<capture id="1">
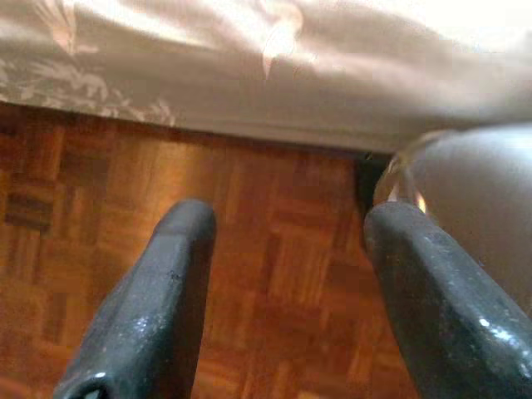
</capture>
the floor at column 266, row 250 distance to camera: 0.699m
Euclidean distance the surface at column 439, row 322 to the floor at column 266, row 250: 0.642m
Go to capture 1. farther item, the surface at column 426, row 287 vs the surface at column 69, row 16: The surface at column 69, row 16
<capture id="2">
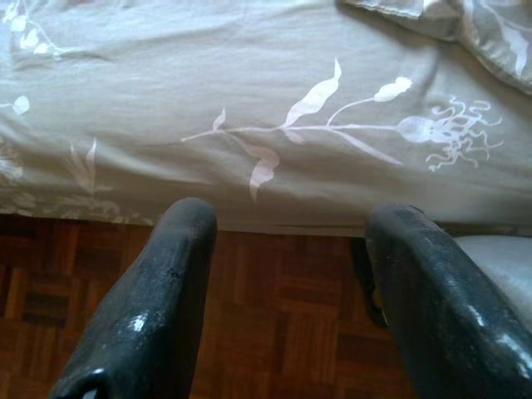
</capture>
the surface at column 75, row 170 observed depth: 0.350m
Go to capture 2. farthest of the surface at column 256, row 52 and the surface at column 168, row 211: The surface at column 256, row 52
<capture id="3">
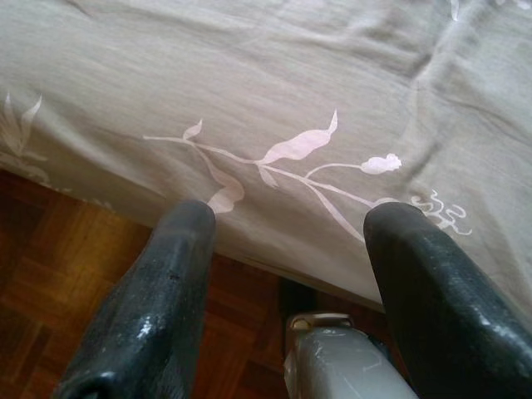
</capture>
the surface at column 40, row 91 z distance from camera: 0.274m
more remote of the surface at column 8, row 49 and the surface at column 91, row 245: The surface at column 91, row 245
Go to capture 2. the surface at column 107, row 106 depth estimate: 0.327m
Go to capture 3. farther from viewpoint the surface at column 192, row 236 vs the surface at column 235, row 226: The surface at column 235, row 226
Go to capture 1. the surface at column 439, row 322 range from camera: 0.063m
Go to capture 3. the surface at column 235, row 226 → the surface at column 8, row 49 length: 0.237m
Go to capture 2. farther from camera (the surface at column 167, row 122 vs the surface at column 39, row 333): The surface at column 39, row 333
